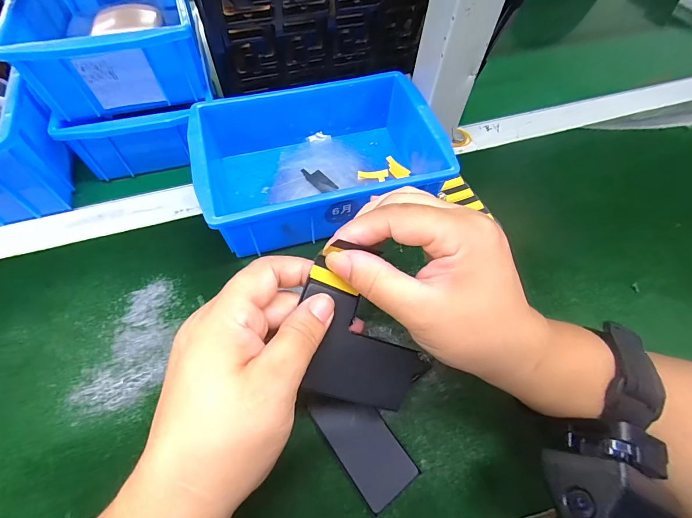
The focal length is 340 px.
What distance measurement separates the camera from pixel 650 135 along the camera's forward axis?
1.262 ft

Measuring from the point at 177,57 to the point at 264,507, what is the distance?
327 millimetres

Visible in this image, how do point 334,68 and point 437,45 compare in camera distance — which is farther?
point 334,68

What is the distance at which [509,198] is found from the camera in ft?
1.05

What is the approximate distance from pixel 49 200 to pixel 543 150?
480 millimetres

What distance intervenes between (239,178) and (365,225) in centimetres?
20.7

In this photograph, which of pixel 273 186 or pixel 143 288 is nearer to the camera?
pixel 143 288

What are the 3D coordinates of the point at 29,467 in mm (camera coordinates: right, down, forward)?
(-191, 126, 203)

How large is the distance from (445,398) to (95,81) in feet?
1.18

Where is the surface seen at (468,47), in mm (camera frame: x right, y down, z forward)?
(98, -168, 267)

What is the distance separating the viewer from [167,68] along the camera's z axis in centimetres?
27.4

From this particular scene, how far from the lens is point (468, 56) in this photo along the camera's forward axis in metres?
0.27

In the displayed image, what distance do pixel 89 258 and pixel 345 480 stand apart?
267mm

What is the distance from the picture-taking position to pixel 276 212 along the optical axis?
0.796ft

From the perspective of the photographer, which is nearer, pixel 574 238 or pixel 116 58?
pixel 116 58

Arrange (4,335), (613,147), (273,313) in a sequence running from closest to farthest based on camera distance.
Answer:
(273,313)
(4,335)
(613,147)

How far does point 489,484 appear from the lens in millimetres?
209

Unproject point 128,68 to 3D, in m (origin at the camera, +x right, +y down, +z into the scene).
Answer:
(-0.172, -0.151, 0.266)

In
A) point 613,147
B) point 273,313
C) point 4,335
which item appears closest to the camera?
point 273,313

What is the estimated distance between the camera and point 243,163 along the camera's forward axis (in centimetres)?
33.4

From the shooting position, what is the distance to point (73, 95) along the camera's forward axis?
0.27 meters

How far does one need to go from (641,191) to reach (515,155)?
121mm

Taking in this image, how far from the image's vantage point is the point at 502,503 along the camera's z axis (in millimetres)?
204
